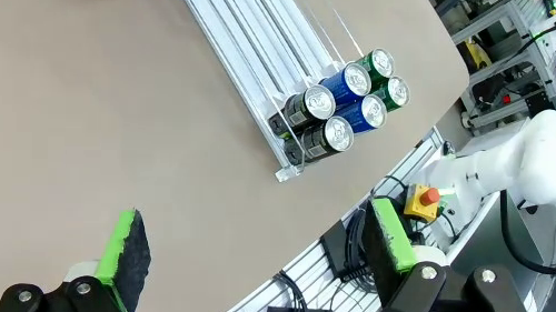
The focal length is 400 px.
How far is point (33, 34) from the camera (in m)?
0.55
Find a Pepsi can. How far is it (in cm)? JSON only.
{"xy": [350, 84], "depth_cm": 57.5}
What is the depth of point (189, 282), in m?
0.53
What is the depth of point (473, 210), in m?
0.88
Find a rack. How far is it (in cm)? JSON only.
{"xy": [276, 51], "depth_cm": 71.1}
